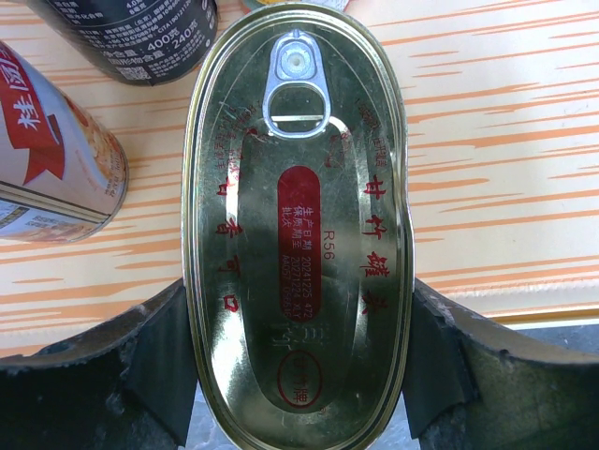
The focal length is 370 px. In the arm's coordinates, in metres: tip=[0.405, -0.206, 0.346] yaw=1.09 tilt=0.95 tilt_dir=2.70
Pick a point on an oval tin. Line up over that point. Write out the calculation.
Oval tin: at (298, 243)
Going straight down, the gripper lands at: (299, 271)
Gap right in the image ≈ 0.002 m
Gap up in the image ≈ 0.011 m
Image right, in the arm's axes = (cos(yaw), sin(yaw)) = (cos(1.09), sin(1.09)) = (0.462, 0.887)
Image up, in the arm's axes = (-sin(yaw), cos(yaw)) = (-0.887, 0.462)
Move = gap right · image right + gap up · image up = 0.002 · (0.462, 0.887) + 0.011 · (-0.887, 0.462) = (-0.009, 0.007) m
Goal = tip + move = (0.405, -0.206) + (-0.009, 0.007) = (0.396, -0.199) m
Length of the move = √((-0.009)² + 0.007²) = 0.011 m
Lined up before the move (within 0.02 m)? 0.011 < 0.02, so yes
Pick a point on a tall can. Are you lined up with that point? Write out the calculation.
Tall can: at (63, 168)
Going straight down, the gripper lands at: (299, 271)
Gap right in the image ≈ -0.081 m
Gap up in the image ≈ 0.038 m
Image right, in the arm's axes = (cos(yaw), sin(yaw)) = (cos(1.09), sin(1.09)) = (0.462, 0.887)
Image up, in the arm's axes = (-sin(yaw), cos(yaw)) = (-0.887, 0.462)
Move = gap right · image right + gap up · image up = -0.081 · (0.462, 0.887) + 0.038 · (-0.887, 0.462) = (-0.071, -0.054) m
Goal = tip + move = (0.405, -0.206) + (-0.071, -0.054) = (0.334, -0.260) m
Length of the move = √((-0.071)² + (-0.054)²) = 0.089 m
Lined up (within 0.02 m)? 0.089 ≥ 0.02, so no
